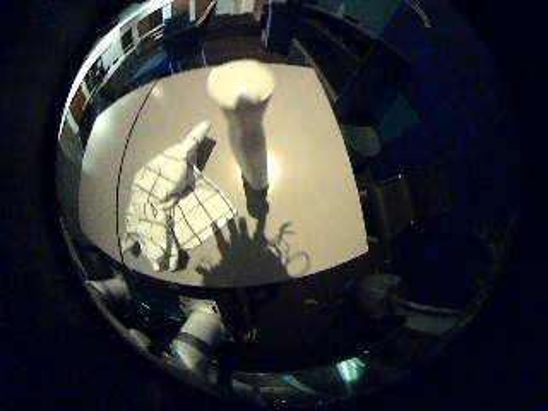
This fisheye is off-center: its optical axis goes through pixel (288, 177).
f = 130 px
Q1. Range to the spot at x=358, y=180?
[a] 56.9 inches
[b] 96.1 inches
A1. a

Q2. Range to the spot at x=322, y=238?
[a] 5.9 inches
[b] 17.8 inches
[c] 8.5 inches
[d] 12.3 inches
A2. d

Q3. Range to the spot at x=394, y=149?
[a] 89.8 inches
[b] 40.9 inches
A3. b

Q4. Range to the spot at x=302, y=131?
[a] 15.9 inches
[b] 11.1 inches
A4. a

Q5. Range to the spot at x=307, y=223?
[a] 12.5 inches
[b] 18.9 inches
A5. a

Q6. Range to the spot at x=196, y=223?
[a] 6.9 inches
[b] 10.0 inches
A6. b

